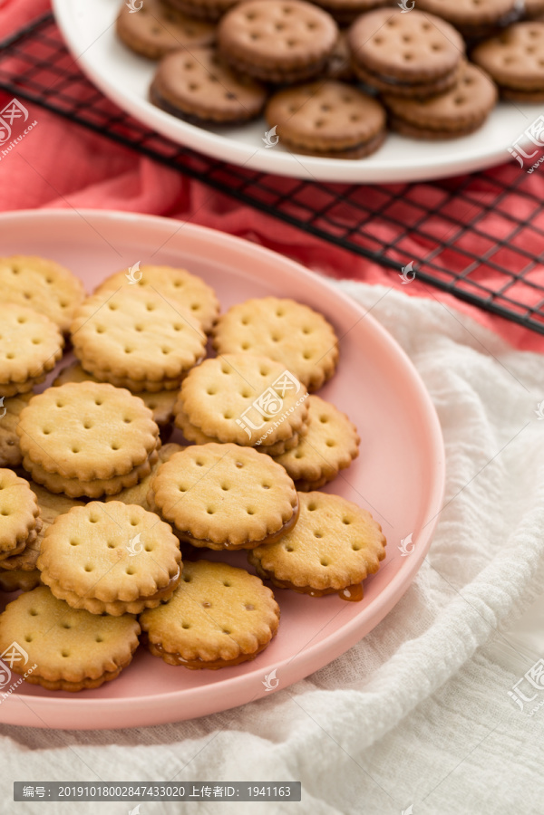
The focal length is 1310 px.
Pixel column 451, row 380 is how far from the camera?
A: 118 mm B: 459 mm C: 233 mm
B
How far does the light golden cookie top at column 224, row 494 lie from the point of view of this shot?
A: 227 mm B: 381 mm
B
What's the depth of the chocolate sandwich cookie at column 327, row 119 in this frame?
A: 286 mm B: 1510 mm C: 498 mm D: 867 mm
C
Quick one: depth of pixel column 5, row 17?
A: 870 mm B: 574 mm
B
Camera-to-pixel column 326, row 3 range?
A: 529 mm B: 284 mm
A
